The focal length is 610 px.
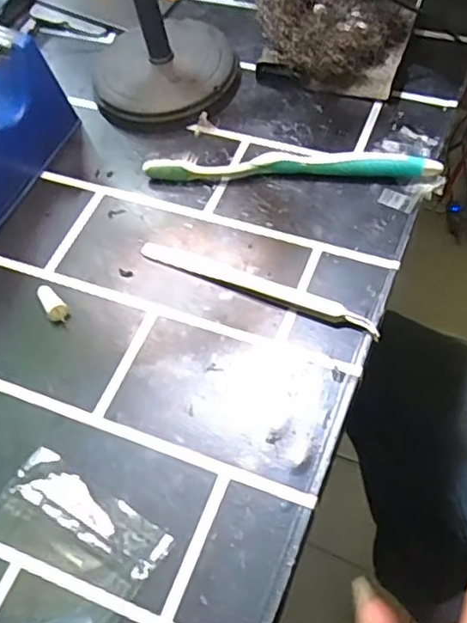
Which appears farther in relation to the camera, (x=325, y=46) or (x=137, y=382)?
(x=325, y=46)

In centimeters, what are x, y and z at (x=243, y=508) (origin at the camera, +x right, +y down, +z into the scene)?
(0.5, 9.2, 29.1)

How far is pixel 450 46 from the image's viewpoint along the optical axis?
437 millimetres

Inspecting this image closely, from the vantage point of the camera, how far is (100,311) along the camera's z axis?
35.9 cm

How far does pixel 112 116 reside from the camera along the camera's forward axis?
43.1 cm

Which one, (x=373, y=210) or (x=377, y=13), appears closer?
(x=373, y=210)

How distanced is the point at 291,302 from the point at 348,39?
198 mm

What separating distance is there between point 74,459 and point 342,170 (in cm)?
23.0

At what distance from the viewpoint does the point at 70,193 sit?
1.348 ft

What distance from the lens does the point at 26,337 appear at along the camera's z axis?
0.356 meters

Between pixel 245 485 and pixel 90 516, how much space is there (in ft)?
0.245

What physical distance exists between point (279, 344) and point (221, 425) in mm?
53

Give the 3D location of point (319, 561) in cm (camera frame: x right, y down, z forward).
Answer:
(14.1, 39.9, 99.2)

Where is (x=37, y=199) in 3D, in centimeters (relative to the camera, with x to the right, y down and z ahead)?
(-13.1, -7.6, 41.5)

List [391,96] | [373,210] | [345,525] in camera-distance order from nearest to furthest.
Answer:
[373,210], [391,96], [345,525]

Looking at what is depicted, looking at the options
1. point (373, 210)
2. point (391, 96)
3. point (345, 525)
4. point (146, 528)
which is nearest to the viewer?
point (146, 528)

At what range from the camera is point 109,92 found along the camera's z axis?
0.428 meters

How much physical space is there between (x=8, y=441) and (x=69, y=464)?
0.122 feet

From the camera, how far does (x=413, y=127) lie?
0.396m

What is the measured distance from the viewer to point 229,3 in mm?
494

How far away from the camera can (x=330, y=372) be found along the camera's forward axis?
31.9cm

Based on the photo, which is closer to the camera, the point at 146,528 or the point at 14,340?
the point at 146,528

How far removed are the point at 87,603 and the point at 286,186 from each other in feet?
0.833
